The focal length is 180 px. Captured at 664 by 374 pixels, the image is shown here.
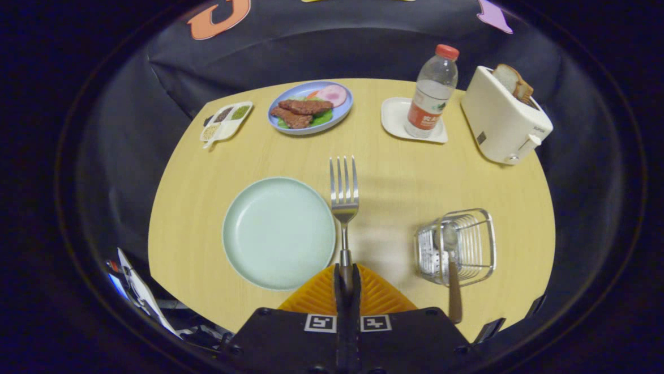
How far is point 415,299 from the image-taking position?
0.206 meters

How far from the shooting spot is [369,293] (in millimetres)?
92

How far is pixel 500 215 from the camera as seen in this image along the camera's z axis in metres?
0.232

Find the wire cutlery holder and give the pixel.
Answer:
(457, 246)

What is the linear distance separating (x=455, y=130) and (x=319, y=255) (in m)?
0.411

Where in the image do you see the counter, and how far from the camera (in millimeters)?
(400, 178), 304 millimeters

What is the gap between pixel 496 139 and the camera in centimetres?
22.7

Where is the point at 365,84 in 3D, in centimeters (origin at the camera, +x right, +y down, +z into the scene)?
(9.0, -34.0, 44.2)

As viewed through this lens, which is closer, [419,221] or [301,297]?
[301,297]

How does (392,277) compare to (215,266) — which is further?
(215,266)

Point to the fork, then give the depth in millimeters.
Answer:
[344, 207], 184 millimeters

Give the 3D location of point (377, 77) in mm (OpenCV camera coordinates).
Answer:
(151, -449, 526)

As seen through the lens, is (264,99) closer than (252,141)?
No

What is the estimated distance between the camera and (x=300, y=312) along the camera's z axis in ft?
0.217

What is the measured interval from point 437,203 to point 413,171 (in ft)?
0.265

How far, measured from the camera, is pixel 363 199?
0.982 ft

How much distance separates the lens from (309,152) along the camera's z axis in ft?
1.182

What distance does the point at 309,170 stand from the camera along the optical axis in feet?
1.119

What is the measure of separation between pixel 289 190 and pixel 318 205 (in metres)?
0.063

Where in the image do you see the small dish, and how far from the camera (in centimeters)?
[225, 120], 43.7 centimeters

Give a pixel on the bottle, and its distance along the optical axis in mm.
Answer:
(431, 93), 213 mm

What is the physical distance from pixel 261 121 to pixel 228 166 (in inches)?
6.42
